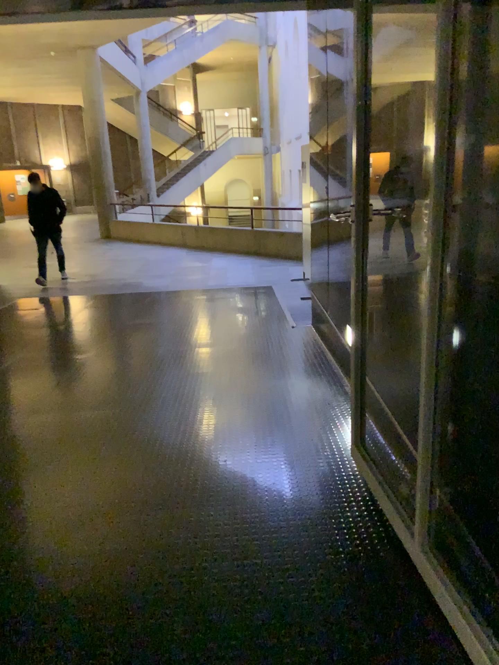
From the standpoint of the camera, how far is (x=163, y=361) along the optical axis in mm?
4094

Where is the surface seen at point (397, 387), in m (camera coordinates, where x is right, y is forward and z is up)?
(0.75, 2.76, -0.31)

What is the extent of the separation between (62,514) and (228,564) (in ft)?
2.51

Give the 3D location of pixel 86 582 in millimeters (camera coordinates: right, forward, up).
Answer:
(-526, 1783, -831)

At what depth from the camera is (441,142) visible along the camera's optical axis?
135 centimetres

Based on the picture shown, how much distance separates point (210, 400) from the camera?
11.1 ft

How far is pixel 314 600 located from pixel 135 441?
1.46 m

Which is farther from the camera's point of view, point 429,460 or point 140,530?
point 140,530

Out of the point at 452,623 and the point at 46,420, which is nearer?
the point at 452,623

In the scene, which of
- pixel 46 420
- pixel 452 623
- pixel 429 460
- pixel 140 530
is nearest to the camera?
pixel 452 623

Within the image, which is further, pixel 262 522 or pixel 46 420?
pixel 46 420

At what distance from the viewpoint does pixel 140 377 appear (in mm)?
3820

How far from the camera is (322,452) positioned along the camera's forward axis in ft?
8.65

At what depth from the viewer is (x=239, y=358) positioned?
13.5ft

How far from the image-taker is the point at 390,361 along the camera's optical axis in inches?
111

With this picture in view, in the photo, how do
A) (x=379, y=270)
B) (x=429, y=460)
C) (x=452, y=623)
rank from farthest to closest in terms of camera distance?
(x=379, y=270)
(x=429, y=460)
(x=452, y=623)

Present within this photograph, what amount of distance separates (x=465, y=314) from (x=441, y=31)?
69 cm

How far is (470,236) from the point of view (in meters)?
1.28

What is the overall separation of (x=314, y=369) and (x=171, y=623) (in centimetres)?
244

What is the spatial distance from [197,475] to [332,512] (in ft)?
2.14

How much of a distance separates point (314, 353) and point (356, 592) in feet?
8.41

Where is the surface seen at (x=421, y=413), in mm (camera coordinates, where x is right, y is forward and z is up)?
(495, 1579, -252)

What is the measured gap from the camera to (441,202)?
53.0 inches
